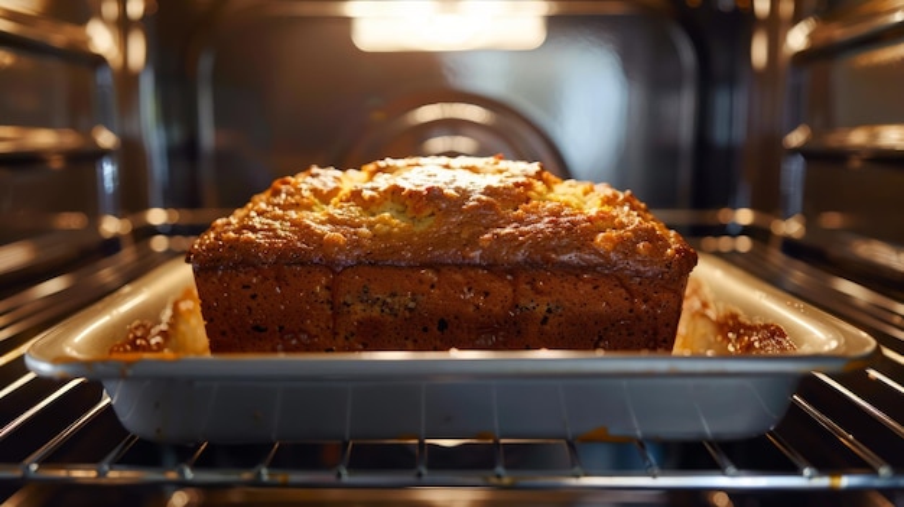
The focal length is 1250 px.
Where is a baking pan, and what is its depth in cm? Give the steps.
Location: (448, 382)
Opposite edges: (32, 370), (875, 353)
Size in pixels = √((875 - 32)² + (370 - 353)²) = 843 px
Actual size ≈ 34.5 cm
Depth = focal length · actual size / size in pixels = 1250 · 34.5 / 843 = 51.2 cm
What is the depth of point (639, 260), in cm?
58.9
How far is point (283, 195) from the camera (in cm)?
62.8
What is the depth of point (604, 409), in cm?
51.4
